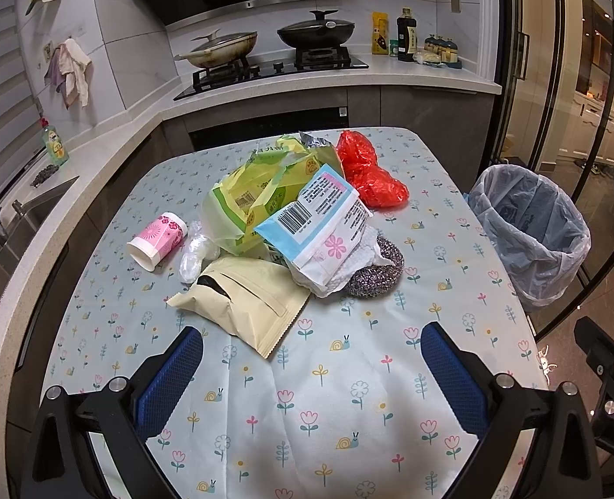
Quick one: depth of pixel <268, 220>? Report lengths in m. Round it. -> 0.24
What's the camera's distance to pixel <223, 433>? Report lengths in m. Round it. -> 0.20
What distance separates pixel <130, 374> from the camera? Report lengths in m. Round it. -> 0.24
How far does pixel <389, 99> lie from the point of view of this shot? Report lengths in m. Round it. -> 0.81
What is the distance between the camera and pixel <497, 309>? Report lengths in m. Round it. -> 0.24
